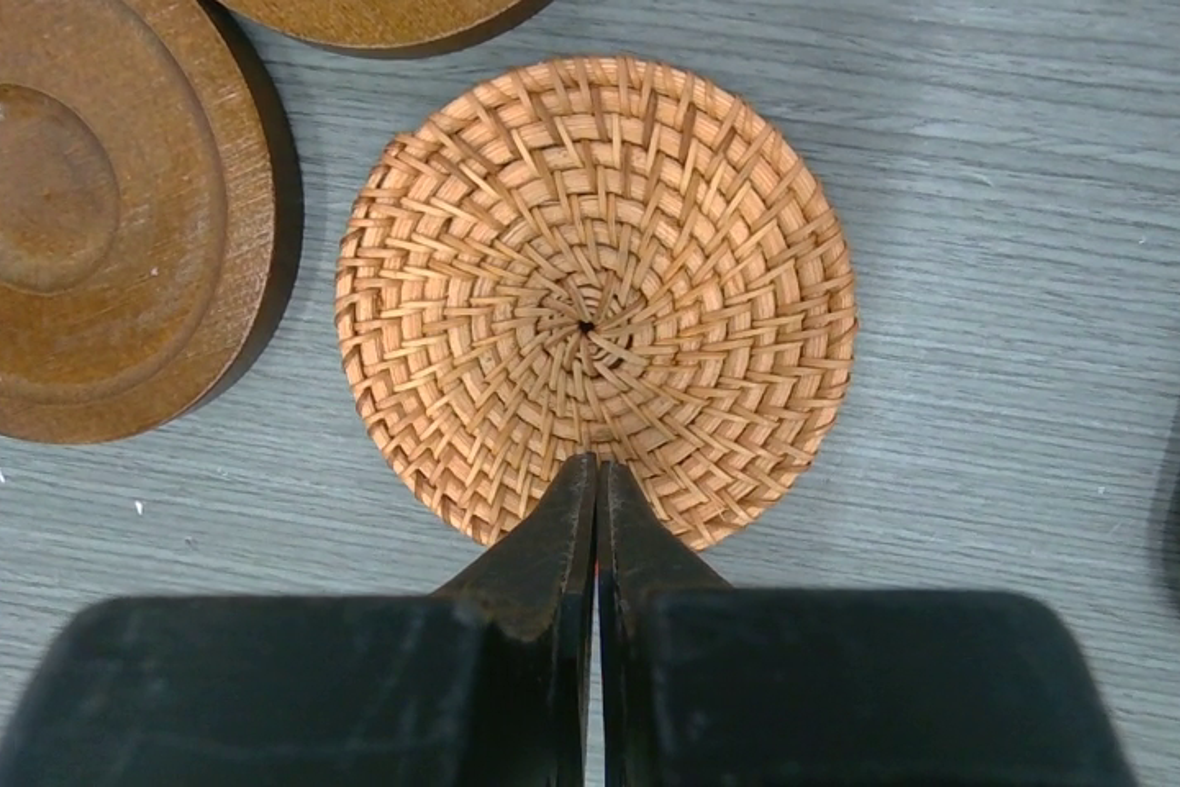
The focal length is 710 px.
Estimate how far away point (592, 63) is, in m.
0.132
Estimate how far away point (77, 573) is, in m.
0.177
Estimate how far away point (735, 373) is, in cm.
14.3
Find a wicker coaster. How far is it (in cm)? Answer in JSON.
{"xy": [597, 282], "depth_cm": 14.2}
